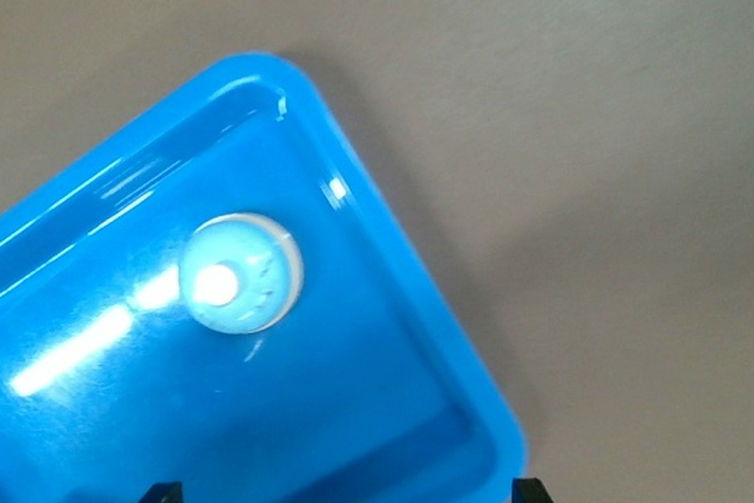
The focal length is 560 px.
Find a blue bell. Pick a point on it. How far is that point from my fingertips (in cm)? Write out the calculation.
Where the fingertips would meet: at (346, 490), depth ≈ 16.4 cm
Blue bell: at (242, 274), depth ≈ 26.9 cm
Forward = object depth − fingertip depth = 26.9 − 16.4 = 10.5 cm
Right of the fingertips ≈ -5.7 cm
Down from the fingertips ≈ -6.6 cm
Total distance = √(forward² + right² + down²) = √(10.5² + (-5.7)² + (-6.6)²) = 13.6 cm
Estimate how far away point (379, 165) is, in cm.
29.5
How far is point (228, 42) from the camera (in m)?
0.289
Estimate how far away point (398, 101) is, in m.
0.288
